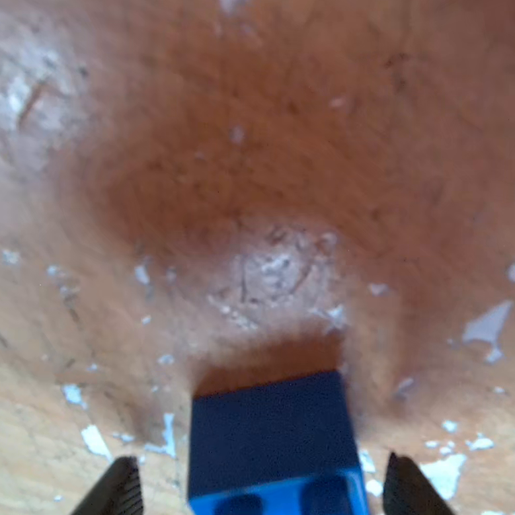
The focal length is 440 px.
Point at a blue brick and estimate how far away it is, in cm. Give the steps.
Position in the image: (279, 504)
Endpoints: (189, 505), (360, 470)
Apparent size = sqrt((360 - 189)**2 + (505 - 470)**2) = 175 px
Real size ~ 3.1 cm
Depth = focal length * real size / apparent size = 440 * 3.1 / 175 = 7.8 cm
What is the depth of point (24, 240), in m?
0.068
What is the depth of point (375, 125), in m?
0.062
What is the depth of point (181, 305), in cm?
7.9
